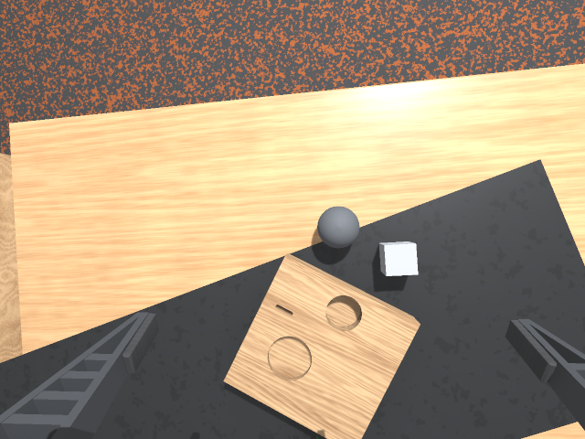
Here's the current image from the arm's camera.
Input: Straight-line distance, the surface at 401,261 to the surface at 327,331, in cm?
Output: roughly 10 cm
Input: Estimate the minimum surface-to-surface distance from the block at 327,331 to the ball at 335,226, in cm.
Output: roughly 3 cm
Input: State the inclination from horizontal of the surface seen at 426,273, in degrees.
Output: roughly 0 deg
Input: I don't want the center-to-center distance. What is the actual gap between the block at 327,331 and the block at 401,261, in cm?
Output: roughly 3 cm
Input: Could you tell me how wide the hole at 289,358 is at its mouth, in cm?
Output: roughly 4 cm
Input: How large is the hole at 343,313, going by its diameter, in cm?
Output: roughly 3 cm
